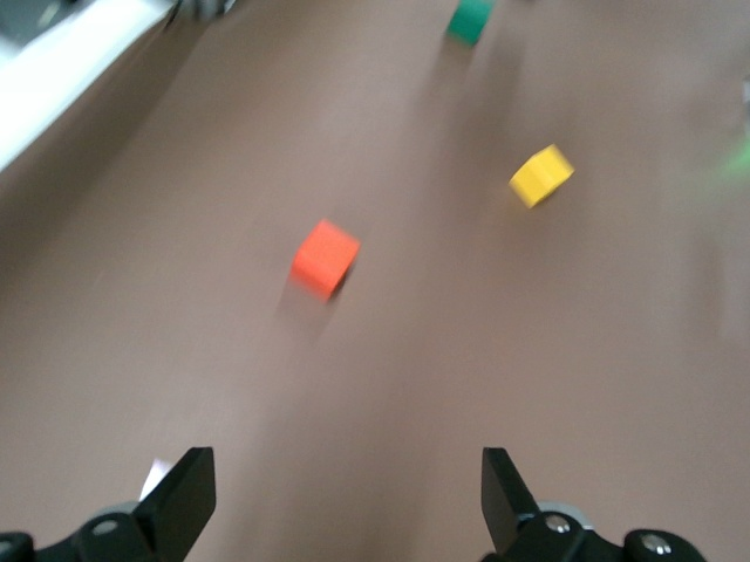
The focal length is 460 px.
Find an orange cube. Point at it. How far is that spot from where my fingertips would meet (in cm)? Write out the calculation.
Where the fingertips would meet: pixel (350, 457), depth: about 16.4 cm
Orange cube: pixel (326, 254), depth: about 45.2 cm
Ahead = object depth - fingertip depth = 45.2 - 16.4 = 28.8 cm
Right of the fingertips: about -4.2 cm
Down from the fingertips: about -9.3 cm
Distance = sqrt(ahead^2 + right^2 + down^2) = sqrt(28.8^2 + (-4.2)^2 + (-9.3)^2) = 30.6 cm
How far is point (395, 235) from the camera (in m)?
0.55
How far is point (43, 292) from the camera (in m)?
0.41
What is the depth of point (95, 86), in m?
0.50
